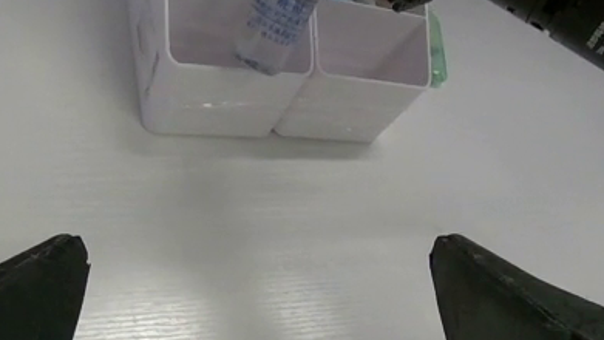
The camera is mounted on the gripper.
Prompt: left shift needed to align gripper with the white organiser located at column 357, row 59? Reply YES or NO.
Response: NO

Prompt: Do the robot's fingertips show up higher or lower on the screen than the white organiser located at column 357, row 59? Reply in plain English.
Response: In the photo, the robot's fingertips appear lower than the white organiser located at column 357, row 59.

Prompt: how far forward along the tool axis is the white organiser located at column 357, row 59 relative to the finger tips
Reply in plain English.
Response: That'd be 262 mm.

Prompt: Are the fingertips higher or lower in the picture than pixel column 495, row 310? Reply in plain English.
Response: The fingertips are higher in the picture.

